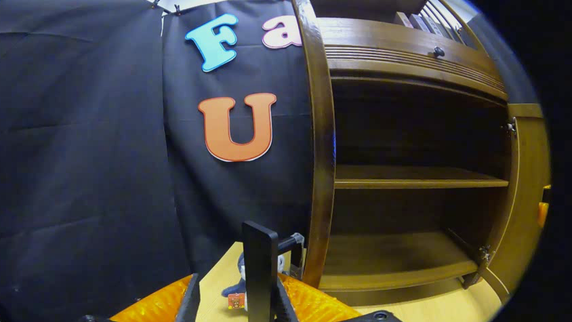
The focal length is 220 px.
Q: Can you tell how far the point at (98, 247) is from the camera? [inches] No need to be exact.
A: 17
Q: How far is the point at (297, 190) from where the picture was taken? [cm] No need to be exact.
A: 82
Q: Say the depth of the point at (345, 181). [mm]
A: 355
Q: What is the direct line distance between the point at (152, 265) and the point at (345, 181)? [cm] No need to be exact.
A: 74
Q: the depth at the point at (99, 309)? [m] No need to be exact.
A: 0.36
